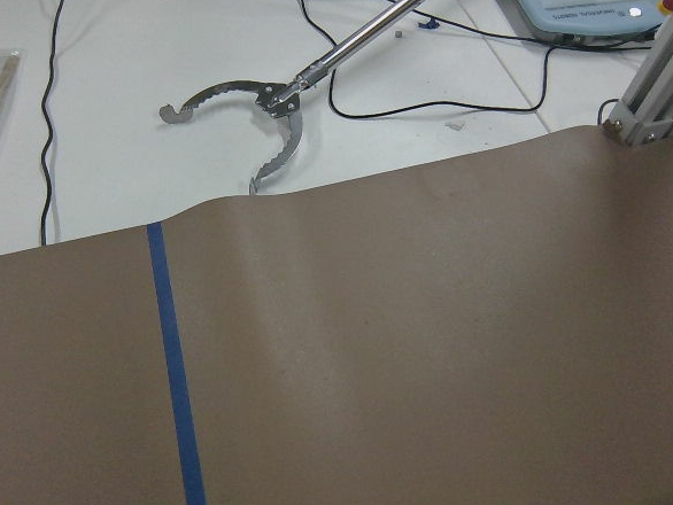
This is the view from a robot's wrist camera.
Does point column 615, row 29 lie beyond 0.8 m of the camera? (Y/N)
N
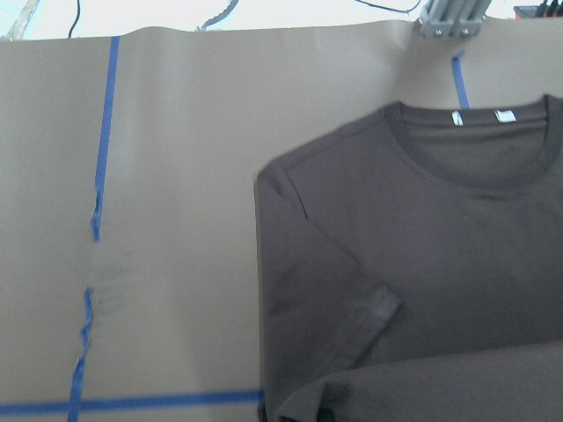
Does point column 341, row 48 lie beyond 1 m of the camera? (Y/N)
N
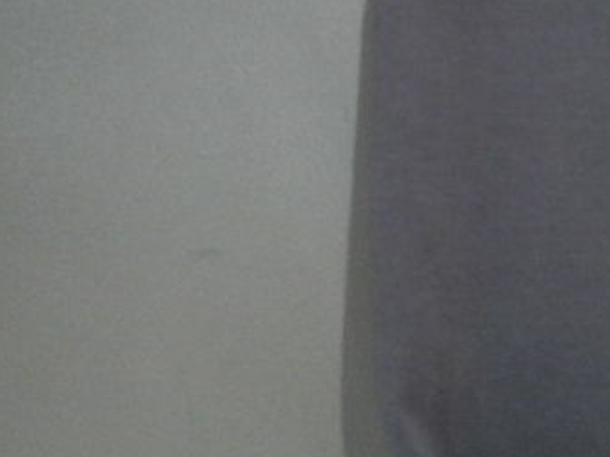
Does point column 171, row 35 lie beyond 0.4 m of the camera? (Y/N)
N
